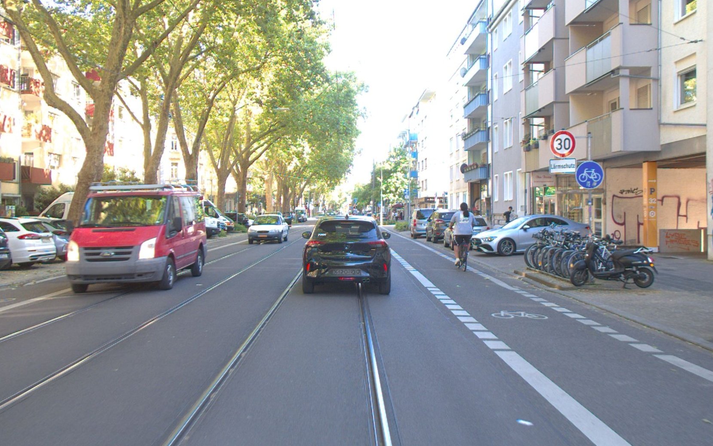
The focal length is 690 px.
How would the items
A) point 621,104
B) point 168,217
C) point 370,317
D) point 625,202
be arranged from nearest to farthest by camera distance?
point 370,317
point 168,217
point 621,104
point 625,202

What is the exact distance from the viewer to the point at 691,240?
83.5 ft

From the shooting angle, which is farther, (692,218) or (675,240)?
(692,218)

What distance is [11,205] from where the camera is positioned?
36.2 meters

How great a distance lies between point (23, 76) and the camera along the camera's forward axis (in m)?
45.3

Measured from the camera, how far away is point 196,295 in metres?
12.9

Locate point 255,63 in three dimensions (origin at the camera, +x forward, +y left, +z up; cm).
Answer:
(4276, 624, 935)

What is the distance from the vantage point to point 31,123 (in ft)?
148

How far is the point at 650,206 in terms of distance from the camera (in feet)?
82.9

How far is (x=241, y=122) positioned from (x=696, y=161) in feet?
171

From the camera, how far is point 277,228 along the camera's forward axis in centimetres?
3490

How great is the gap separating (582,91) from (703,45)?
8.23 metres

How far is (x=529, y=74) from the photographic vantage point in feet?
121

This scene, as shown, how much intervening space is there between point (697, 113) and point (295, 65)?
27.7 meters

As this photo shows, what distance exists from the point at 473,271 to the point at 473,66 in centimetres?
3932

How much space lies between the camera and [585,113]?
96.5 ft

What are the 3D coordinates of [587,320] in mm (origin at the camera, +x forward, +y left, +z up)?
(10676, -3548, -1433)

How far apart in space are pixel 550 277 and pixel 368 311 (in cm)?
784

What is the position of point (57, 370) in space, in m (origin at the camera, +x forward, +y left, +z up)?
(6.72, 2.88, -1.36)

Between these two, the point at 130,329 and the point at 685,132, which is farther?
the point at 685,132

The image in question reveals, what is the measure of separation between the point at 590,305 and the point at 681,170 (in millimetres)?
19484

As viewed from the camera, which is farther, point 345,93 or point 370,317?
point 345,93

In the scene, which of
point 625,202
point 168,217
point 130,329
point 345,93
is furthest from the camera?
point 345,93
